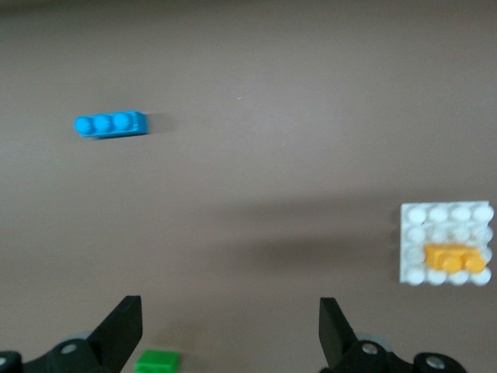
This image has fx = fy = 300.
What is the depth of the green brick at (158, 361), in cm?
52.7
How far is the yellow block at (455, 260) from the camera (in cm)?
45.0
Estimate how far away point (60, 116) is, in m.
0.51
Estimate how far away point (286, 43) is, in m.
0.46
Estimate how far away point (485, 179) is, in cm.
45.6
